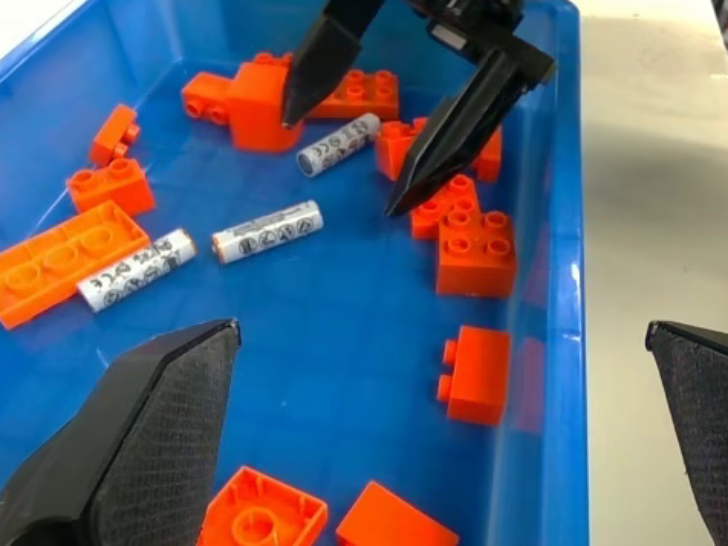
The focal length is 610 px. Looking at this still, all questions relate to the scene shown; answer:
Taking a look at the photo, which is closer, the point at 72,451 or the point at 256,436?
the point at 72,451

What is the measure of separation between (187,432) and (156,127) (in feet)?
0.883

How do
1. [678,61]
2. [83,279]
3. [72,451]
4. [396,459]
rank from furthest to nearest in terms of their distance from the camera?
1. [678,61]
2. [83,279]
3. [396,459]
4. [72,451]

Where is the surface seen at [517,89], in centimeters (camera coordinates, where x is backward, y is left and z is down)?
(-22.5, -5.8, -6.9)

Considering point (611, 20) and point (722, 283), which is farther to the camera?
point (611, 20)

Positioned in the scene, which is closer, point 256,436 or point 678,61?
point 256,436

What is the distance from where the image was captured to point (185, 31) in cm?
34.4

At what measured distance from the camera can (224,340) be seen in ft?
0.318

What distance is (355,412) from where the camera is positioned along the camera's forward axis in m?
0.208

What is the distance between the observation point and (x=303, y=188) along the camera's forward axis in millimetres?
286

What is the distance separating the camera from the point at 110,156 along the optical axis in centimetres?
28.7

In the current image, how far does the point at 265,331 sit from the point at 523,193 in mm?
126

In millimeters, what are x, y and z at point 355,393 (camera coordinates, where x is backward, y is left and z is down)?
(-213, 3, 43)

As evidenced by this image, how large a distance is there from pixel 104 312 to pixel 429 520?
0.149 metres

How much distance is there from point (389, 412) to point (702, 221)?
0.183 m

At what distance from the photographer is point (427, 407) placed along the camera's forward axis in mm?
207

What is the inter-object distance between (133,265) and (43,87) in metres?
0.092

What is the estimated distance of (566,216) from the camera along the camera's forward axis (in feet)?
0.608

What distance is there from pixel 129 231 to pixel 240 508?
0.135 m

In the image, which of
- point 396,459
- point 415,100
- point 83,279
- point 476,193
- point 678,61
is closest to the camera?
point 396,459

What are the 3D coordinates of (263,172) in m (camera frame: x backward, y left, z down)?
(-0.294, 0.048, -0.048)

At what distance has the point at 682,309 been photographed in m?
0.240

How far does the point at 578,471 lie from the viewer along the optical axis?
0.130 m
